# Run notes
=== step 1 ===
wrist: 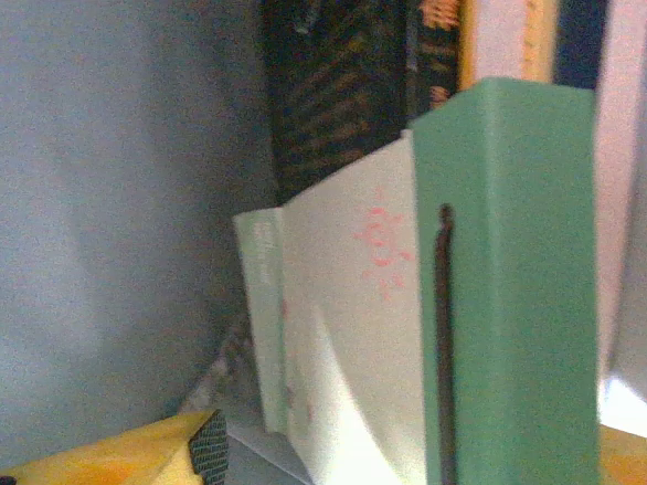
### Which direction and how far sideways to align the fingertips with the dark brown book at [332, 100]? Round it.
Left 1 cm.

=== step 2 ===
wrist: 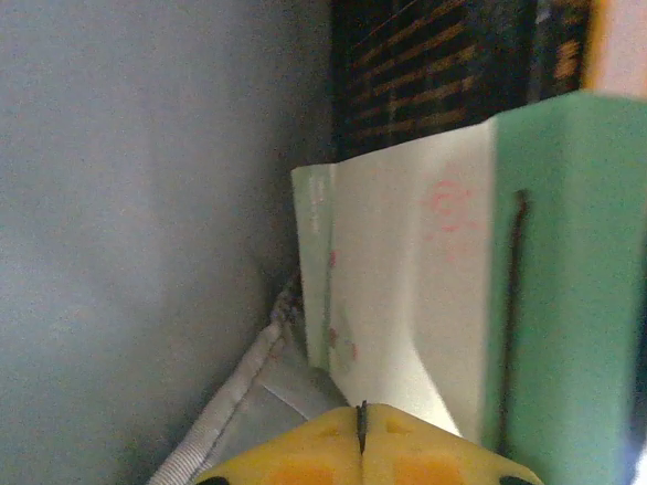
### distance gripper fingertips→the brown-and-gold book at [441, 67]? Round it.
10 cm.

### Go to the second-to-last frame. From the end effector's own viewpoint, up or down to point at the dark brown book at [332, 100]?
Up.

